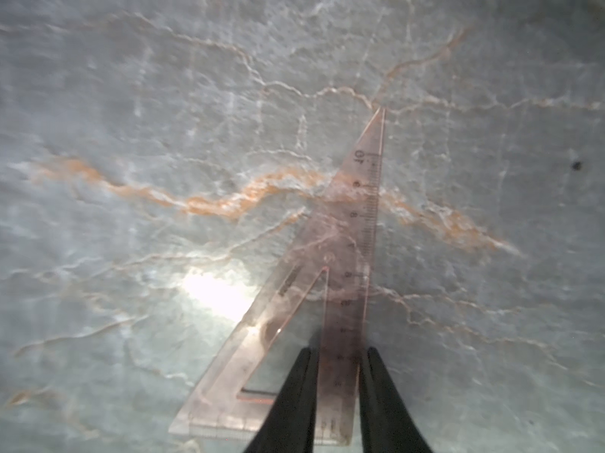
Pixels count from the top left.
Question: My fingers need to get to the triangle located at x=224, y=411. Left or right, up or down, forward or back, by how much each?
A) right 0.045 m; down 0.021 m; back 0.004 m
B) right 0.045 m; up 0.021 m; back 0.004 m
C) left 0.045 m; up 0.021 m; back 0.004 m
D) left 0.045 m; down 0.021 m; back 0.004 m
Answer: D

